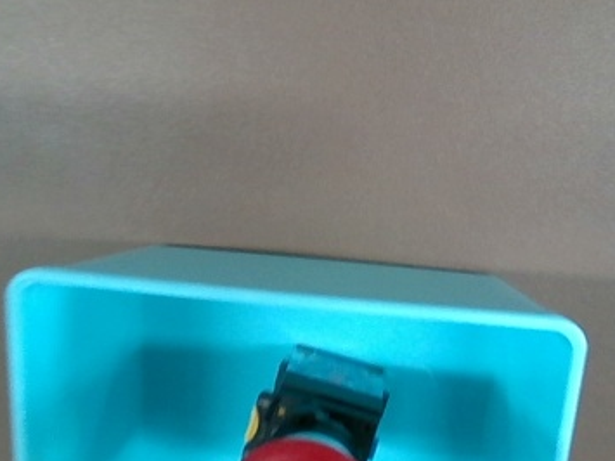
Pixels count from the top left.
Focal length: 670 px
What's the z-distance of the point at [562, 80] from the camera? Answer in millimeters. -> Around 212 mm.
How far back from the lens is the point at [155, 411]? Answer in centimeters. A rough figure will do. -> Around 25 cm.
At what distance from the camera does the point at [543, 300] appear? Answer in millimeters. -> About 225 mm.
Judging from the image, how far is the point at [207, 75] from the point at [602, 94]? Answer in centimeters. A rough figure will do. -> Straight line: 13 cm.
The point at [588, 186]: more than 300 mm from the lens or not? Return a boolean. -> false
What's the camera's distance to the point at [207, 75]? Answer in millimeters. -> Its depth is about 224 mm.
